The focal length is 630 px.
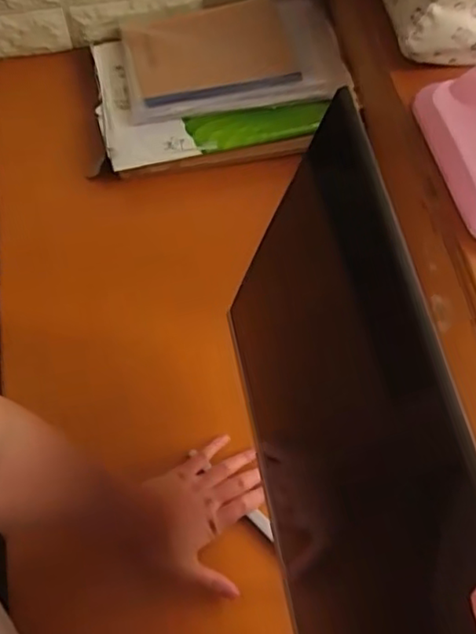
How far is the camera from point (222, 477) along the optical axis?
0.643 metres

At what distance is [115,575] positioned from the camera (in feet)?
1.999

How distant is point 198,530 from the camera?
0.610 m

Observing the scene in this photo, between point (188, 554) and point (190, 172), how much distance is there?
1.506 ft

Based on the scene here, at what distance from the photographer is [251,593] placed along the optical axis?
61.8cm

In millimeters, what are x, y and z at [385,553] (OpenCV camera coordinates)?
(140, 225, 612)

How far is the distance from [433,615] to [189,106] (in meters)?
0.635

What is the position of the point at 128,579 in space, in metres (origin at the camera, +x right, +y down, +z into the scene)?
(-0.106, 0.251, 0.609)

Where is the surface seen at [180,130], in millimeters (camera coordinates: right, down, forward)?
(-75, -242, 796)

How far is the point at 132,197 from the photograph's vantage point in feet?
2.550

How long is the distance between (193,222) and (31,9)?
0.383 m

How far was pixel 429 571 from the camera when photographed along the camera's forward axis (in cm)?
59.4

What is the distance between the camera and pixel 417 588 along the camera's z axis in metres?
0.592

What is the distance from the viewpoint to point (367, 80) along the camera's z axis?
31.48 inches

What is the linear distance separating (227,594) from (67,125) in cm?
58.8

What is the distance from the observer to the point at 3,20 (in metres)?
0.840
